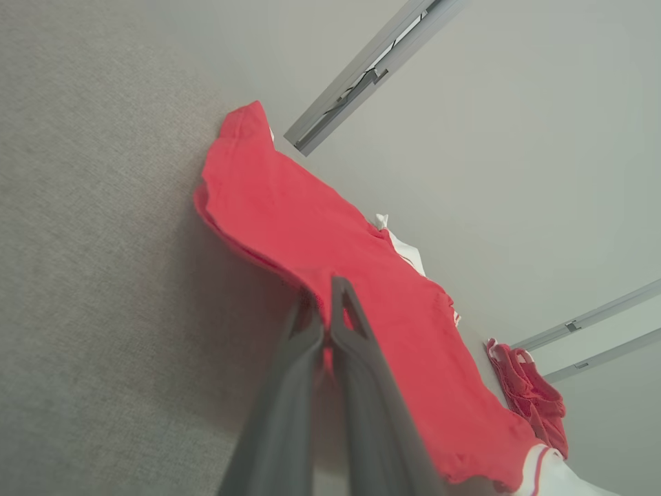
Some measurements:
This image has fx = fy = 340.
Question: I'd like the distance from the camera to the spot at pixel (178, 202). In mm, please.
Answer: 216 millimetres.

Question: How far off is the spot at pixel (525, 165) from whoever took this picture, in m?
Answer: 0.751 metres.

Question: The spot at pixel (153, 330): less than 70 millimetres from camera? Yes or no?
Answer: No.

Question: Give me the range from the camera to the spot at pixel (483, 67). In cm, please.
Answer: 63.0 centimetres.

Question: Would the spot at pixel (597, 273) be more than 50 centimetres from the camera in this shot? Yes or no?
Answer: Yes.

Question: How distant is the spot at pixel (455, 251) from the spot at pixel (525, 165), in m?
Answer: 0.275 metres.

